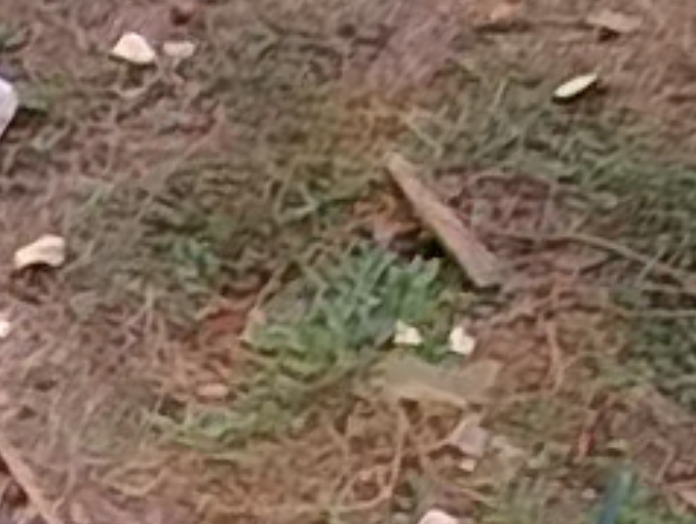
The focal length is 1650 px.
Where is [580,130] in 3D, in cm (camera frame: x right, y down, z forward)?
(15.8, -8.9, 112.0)

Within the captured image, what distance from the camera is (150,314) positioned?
1037mm

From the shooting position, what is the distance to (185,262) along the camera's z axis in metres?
1.066

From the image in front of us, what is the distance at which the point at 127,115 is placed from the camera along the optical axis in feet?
3.866

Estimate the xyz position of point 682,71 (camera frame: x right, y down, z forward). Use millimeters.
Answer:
(231, -131, 1138)

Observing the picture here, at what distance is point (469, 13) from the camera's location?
121.6 cm

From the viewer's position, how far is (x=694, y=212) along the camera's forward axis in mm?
1025

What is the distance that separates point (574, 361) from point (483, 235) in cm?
13.3

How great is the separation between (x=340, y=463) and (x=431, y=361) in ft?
0.287

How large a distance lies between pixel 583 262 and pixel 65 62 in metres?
0.453

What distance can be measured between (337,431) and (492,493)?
103 millimetres

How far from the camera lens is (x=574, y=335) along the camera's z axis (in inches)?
37.89

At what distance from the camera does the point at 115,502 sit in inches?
36.08

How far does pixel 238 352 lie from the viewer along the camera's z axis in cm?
100.0

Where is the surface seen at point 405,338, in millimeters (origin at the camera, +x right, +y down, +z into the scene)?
(34, 45, 978)

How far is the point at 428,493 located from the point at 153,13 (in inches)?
20.91

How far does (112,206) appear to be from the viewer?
3.636 ft

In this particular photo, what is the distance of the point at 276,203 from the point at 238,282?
7.1 centimetres
